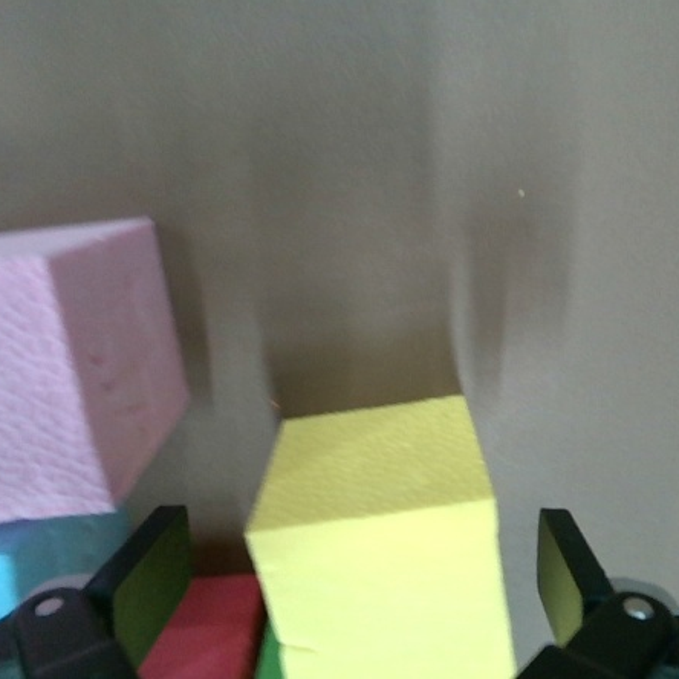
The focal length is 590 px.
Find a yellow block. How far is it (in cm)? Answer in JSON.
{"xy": [373, 526], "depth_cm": 13.2}
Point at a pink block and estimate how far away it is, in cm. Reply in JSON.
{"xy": [48, 392], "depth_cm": 12.7}
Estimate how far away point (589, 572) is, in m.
0.119
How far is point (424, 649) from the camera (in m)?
0.142
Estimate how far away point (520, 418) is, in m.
0.200
